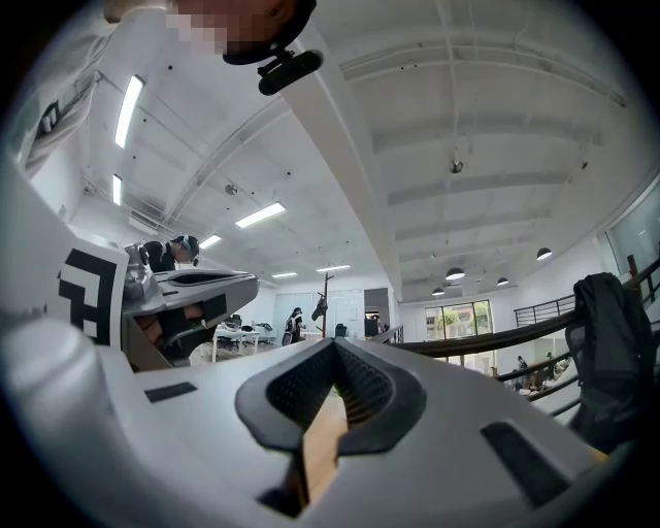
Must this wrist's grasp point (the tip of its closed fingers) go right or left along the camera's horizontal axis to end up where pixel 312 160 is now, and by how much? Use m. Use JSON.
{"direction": "left", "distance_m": 0.347}

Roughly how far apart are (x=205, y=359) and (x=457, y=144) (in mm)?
6418

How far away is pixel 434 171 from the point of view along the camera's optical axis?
7.948 feet

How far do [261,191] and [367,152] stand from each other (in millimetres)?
2364

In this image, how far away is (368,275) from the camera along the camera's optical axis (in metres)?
6.10

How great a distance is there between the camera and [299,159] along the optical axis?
95.70 inches

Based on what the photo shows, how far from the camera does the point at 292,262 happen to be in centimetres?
677.7

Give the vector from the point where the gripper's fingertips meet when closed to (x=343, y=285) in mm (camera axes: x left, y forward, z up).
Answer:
(-451, 6171, -861)

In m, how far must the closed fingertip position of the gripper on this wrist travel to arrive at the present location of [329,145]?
1.11

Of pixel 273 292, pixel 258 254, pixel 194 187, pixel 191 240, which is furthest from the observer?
pixel 273 292

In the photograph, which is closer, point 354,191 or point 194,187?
point 354,191

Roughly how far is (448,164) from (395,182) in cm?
107.2

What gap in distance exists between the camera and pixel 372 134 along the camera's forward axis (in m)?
1.94

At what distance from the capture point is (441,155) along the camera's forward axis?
6.782 feet

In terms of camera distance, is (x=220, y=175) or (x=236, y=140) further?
(x=220, y=175)

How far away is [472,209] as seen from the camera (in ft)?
10.19

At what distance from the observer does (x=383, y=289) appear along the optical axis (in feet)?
18.69

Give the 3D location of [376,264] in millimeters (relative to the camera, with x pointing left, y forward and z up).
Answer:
(-1760, 6120, -73)

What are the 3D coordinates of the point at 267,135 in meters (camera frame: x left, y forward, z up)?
(1.036, 1.964, 2.016)

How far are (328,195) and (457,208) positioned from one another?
320.3 centimetres

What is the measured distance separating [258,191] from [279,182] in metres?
0.60

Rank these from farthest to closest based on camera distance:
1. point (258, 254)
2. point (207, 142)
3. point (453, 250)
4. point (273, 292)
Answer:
point (273, 292), point (258, 254), point (453, 250), point (207, 142)

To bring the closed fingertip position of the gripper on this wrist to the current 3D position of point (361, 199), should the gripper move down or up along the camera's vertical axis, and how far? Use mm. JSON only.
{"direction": "up", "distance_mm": 624}

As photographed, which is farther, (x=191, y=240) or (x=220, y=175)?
(x=220, y=175)

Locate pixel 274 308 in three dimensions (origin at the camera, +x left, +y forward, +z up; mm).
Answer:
(2691, 6819, -2139)

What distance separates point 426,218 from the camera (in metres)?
3.63

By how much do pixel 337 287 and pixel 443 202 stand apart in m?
4.70
